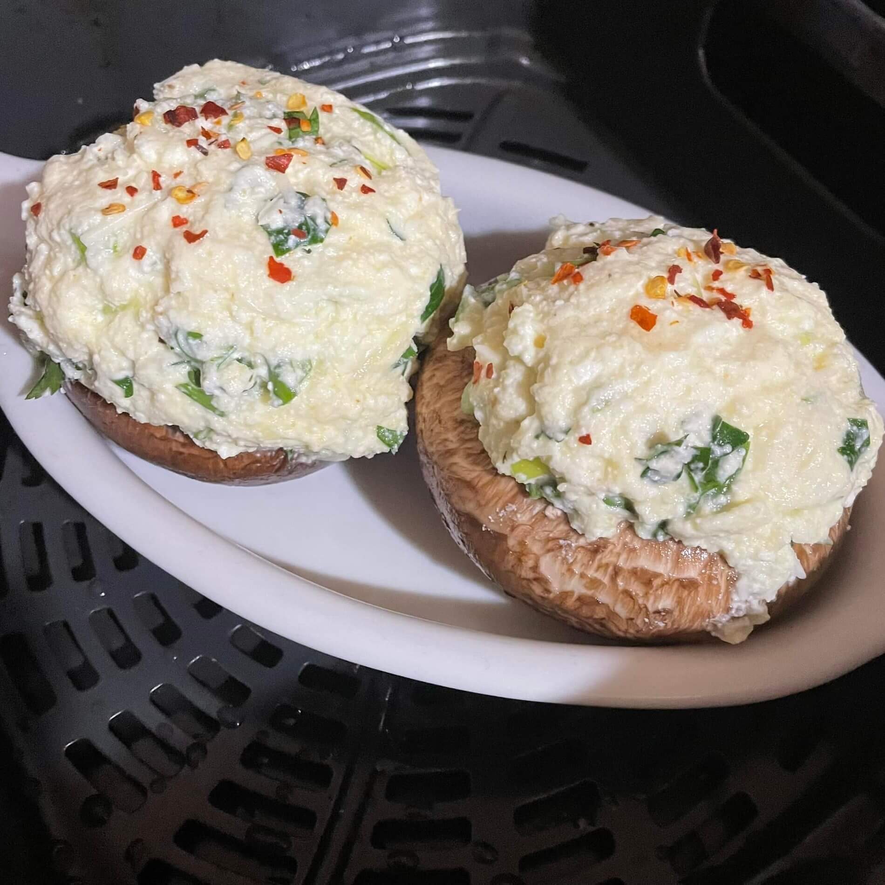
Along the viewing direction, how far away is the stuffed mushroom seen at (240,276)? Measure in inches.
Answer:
Roughly 8.5 inches from the viewpoint.
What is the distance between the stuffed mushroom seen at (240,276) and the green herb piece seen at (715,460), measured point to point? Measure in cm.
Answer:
It comes to 8.6 centimeters.
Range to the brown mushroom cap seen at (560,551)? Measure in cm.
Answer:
Looks like 22.1 centimeters.
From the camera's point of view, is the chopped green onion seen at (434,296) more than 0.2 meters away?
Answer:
Yes
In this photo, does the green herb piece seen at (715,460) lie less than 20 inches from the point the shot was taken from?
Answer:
Yes
